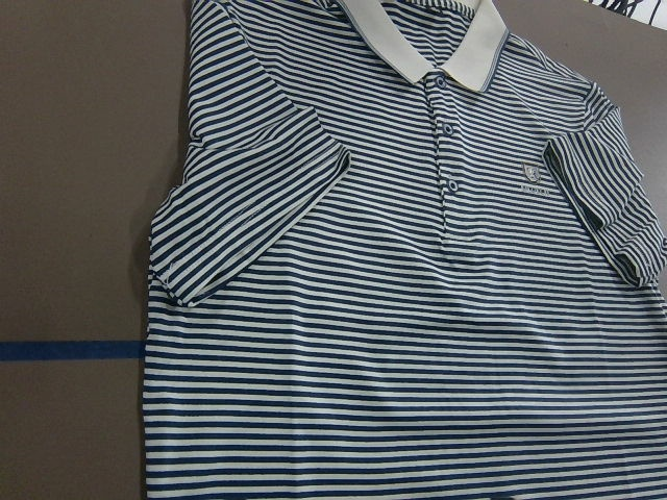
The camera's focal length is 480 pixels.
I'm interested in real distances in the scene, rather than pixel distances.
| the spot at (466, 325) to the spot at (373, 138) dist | 16cm |
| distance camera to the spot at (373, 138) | 38cm |
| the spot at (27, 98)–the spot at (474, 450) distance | 36cm |
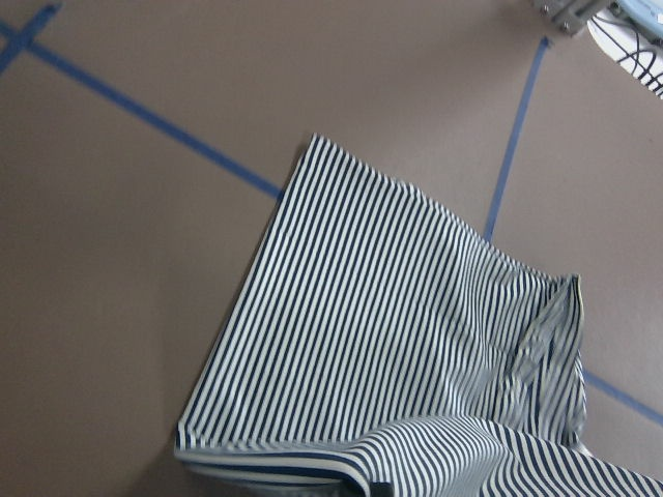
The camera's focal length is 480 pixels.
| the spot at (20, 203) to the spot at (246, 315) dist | 17cm |
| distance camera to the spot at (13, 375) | 29cm |
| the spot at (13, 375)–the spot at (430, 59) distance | 44cm |
